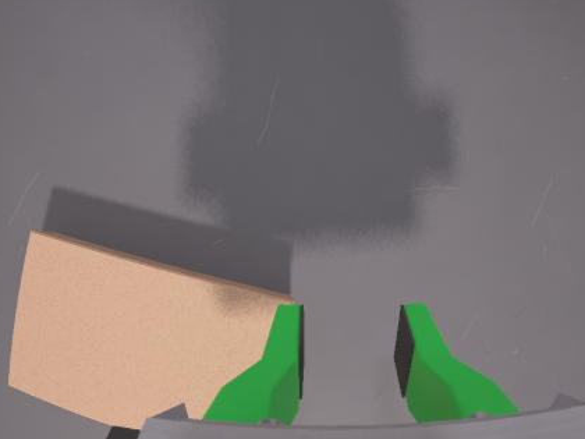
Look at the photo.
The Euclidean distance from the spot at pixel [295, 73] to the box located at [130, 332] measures 0.125 metres.
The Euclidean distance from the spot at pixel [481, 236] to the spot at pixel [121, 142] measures 0.162 metres.
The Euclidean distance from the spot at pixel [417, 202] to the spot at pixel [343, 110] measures 0.050 metres.
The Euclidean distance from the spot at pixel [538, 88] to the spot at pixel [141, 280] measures 0.204 metres.
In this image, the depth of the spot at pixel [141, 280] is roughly 0.141 metres.
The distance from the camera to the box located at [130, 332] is 0.139 metres.
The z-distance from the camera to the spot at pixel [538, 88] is 0.182 metres.
